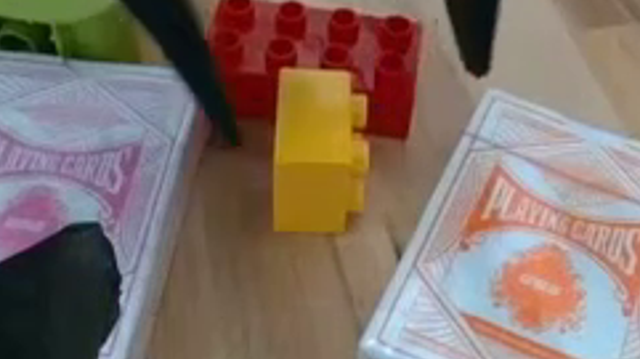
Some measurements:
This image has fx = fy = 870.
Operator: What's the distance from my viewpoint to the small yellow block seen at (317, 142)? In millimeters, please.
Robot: ~217 mm
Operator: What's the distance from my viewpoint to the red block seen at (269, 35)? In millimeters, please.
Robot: ~260 mm
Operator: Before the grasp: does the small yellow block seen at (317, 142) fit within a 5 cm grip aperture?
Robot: Yes
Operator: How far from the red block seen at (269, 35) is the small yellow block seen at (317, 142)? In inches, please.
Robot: ~2.2 in
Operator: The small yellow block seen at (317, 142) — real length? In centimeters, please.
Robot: ~4.3 cm
